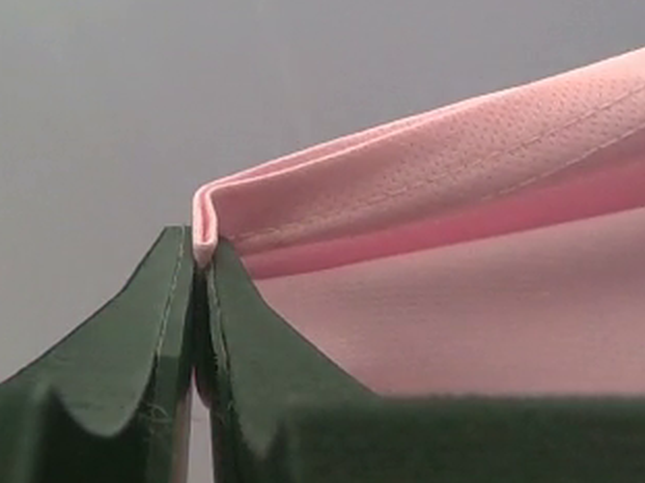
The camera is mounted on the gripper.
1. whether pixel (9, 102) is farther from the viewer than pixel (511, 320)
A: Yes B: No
A
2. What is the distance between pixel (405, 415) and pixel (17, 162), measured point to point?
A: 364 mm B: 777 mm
B
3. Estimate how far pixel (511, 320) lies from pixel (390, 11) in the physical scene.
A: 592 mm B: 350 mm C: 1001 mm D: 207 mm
A
